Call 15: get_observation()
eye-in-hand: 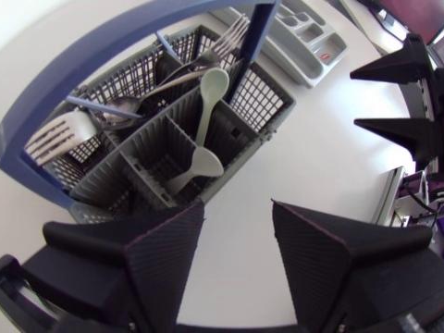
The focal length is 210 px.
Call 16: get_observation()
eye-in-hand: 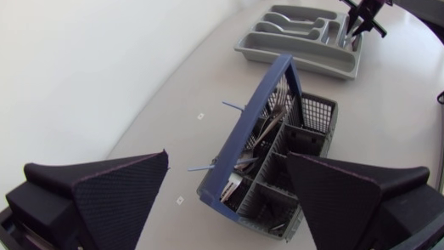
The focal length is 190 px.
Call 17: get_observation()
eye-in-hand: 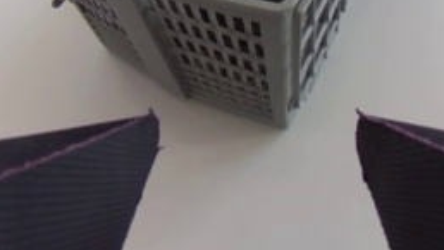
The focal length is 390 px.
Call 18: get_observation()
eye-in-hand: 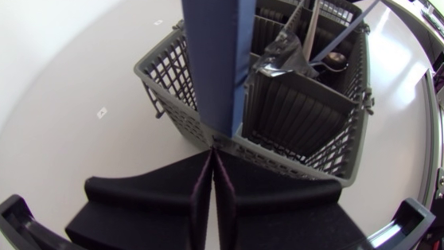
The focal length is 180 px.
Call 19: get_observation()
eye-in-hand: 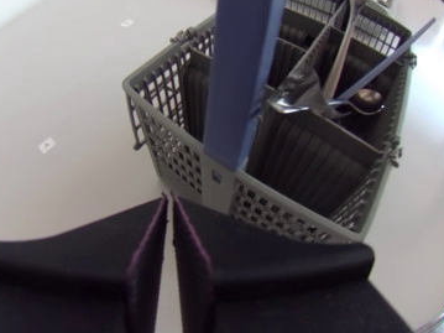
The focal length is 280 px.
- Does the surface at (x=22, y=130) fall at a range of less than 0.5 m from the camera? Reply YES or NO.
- YES
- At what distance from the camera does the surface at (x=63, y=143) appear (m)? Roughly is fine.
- 0.26 m
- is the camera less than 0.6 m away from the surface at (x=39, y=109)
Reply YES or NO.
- YES
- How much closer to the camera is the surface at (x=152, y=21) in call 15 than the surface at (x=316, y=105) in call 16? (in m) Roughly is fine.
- 0.23 m
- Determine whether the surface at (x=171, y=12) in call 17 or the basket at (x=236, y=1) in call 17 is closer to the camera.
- The basket at (x=236, y=1) in call 17
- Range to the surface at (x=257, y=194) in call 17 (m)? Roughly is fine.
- 0.22 m
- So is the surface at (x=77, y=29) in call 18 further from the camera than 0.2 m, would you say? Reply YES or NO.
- YES
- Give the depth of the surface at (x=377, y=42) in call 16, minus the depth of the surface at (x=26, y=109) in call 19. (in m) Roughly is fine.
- 0.12 m
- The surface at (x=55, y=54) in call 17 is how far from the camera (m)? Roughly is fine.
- 0.27 m
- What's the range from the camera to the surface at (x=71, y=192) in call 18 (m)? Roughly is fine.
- 0.18 m
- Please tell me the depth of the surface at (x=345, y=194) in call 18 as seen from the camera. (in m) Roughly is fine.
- 0.17 m
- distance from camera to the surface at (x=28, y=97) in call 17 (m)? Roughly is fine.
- 0.26 m
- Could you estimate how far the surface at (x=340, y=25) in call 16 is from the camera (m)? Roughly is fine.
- 0.44 m
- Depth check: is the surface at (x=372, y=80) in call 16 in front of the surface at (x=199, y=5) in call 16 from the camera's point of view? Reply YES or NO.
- YES
